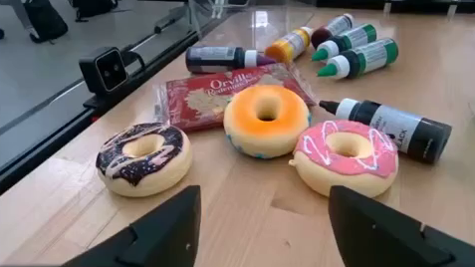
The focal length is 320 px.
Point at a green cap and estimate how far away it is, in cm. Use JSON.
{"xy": [330, 71], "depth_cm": 39.3}
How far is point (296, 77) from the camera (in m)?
0.41
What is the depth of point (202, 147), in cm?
31.2
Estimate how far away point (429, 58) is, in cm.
43.9
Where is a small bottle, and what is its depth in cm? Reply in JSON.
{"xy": [420, 134], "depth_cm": 27.0}
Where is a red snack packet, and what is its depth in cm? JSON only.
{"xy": [194, 97], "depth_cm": 37.3}
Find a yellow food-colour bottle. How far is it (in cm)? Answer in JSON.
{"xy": [290, 46], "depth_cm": 43.7}
